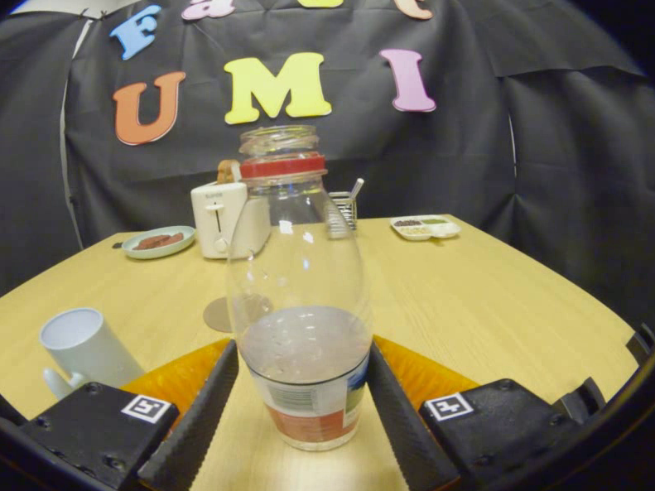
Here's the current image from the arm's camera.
In this image, the surface at (333, 186) is behind the surface at (470, 297) by roughly 19 inches.
In this image, the depth of the surface at (153, 261) is roughly 20 inches.
The surface at (153, 261) and the surface at (470, 297) sit about 24 inches from each other.
The depth of the surface at (445, 353) is 10 inches.
The surface at (328, 65) has a depth from the camera of 28 inches.
The camera sees the surface at (170, 220) at a depth of 33 inches.
The direct distance between the surface at (328, 65) and the surface at (333, 186) works out to 19 inches.
The camera sees the surface at (303, 391) at a depth of 4 inches.
